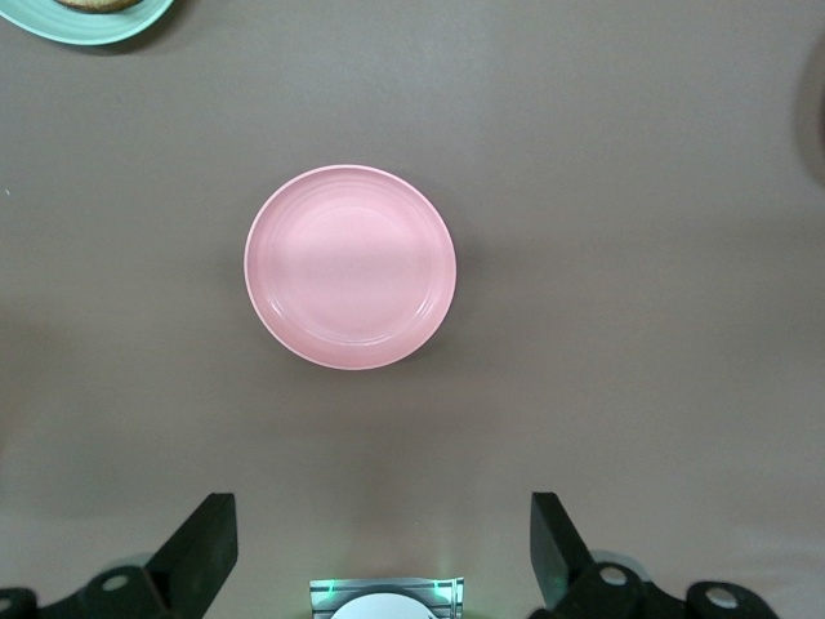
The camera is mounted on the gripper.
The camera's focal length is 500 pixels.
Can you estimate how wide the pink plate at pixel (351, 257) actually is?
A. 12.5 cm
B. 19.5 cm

B

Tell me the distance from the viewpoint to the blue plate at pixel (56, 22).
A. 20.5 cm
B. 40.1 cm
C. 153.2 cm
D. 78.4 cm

B

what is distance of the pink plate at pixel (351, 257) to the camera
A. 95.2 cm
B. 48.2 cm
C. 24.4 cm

B

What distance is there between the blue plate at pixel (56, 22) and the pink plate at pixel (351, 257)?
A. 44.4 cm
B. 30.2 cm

B

